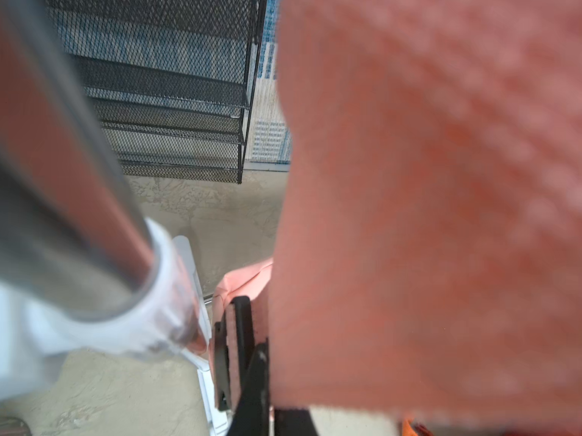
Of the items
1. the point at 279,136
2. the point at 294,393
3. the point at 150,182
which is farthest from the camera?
the point at 279,136

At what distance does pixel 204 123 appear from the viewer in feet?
1.54

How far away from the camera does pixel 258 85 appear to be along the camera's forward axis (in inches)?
18.14

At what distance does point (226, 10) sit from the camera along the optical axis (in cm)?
35.1

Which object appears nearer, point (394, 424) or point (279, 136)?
point (394, 424)

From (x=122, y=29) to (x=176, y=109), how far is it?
0.13 m

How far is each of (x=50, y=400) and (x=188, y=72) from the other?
0.49 m

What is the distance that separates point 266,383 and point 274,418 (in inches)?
0.45

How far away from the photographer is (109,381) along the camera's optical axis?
1.145 feet

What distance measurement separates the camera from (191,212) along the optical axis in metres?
0.50

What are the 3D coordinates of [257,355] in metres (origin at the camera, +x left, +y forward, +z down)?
(0.012, 0.085, 0.043)

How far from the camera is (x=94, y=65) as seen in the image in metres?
0.36

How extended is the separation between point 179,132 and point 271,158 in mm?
220

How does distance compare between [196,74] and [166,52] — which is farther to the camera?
[196,74]

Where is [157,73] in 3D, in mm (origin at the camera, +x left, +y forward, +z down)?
(219, 399, -222)

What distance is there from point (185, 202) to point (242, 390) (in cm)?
48.7

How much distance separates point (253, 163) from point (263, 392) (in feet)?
1.86

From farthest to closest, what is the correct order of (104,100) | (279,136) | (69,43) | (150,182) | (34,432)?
(279,136) → (150,182) → (104,100) → (69,43) → (34,432)

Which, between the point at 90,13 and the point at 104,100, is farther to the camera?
the point at 104,100

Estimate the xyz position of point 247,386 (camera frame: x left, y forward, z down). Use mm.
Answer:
(13, 73, 45)

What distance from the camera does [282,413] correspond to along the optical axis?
0.208 ft

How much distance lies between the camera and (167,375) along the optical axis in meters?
0.37

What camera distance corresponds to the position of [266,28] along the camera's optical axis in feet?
1.27
